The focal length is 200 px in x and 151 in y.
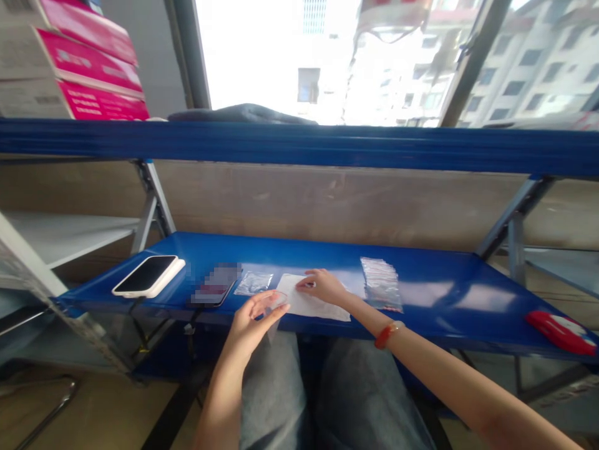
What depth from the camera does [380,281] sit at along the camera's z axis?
491 mm

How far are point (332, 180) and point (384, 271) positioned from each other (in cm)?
65.3

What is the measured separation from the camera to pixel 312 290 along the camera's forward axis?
40.8 cm

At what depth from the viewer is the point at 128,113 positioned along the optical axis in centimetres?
27.8

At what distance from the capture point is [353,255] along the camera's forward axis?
0.676 metres

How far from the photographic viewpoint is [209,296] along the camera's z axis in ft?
1.440

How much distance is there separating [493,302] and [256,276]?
80.5 centimetres

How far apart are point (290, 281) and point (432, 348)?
0.309m

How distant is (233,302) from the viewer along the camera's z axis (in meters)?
0.425

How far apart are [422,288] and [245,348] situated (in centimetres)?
66.6

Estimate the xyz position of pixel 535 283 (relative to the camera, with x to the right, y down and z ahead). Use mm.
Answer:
(1592, 527, 1385)

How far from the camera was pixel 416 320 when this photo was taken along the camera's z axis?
2.352 ft

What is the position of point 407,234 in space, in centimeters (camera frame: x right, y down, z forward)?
(60.2, 6.7, 113.0)

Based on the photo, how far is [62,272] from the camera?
1.249 metres

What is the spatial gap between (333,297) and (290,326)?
5.90 inches

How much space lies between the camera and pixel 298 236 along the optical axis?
126.0 cm

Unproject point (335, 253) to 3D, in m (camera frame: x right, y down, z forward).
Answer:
(0.124, 0.129, 0.683)

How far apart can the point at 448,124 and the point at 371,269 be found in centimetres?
69.5
